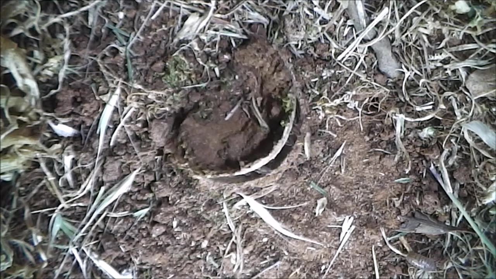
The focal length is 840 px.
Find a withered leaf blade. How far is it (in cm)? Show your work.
Location: (424, 225)
Edge pixels: (401, 224), (457, 229)
Size in the image = √((457 - 401)² + (229 - 224)²) = 56 px
Physical size ≈ 1.6 cm
Distance from the camera = focal length · physical size / size in the image = 840 · 1.6 / 56 = 24.0 cm
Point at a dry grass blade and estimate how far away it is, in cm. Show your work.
Location: (272, 220)
Edge pixels: (237, 193), (322, 245)
Size in the image = √((322 - 237)² + (245 - 193)²) = 100 px
Physical size ≈ 2.9 cm
Distance from the camera = focal length · physical size / size in the image = 840 · 2.9 / 100 = 24.4 cm
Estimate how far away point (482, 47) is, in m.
0.237
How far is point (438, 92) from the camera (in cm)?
24.1
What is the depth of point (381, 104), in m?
0.242
